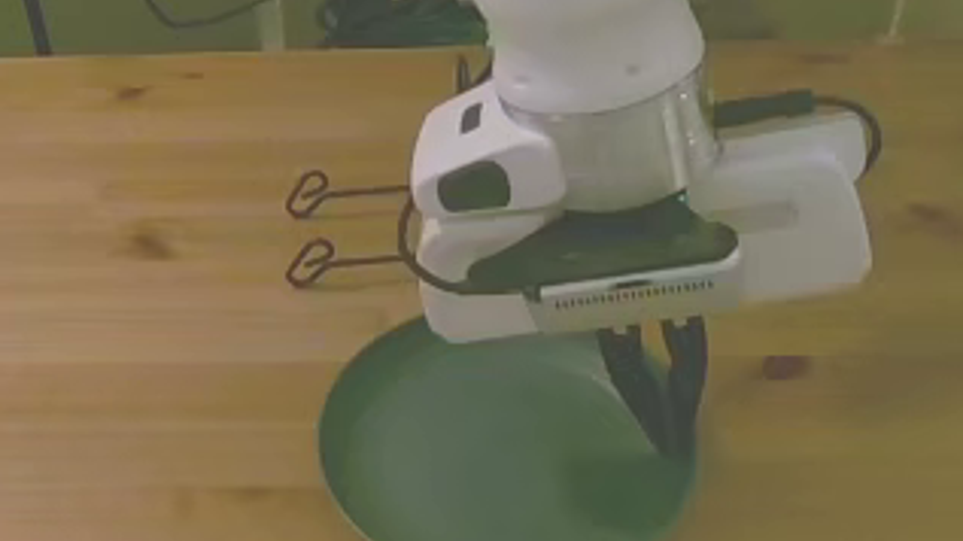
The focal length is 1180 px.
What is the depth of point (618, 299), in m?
0.524
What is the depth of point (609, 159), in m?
0.459
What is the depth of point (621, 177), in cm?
46.3
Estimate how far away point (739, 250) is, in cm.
50.3
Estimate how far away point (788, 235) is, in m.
0.496
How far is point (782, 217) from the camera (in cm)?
49.5
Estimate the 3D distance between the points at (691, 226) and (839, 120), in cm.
7.5
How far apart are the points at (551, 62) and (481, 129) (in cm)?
5.9
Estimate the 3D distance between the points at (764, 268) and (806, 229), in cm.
2.6
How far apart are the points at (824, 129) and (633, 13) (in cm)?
11.0
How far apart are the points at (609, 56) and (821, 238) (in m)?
0.134
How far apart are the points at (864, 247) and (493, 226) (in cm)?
15.5
